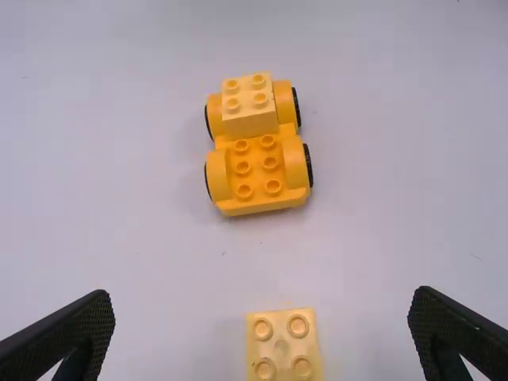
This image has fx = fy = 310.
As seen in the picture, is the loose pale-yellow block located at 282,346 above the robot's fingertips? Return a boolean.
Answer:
False
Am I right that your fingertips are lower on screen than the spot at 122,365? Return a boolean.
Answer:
False
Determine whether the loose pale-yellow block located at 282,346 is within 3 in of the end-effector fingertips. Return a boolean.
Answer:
True
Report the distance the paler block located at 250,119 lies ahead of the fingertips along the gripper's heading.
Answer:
108 mm
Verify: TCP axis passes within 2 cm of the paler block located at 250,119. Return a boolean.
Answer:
False
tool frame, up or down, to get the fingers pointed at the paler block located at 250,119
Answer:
Up
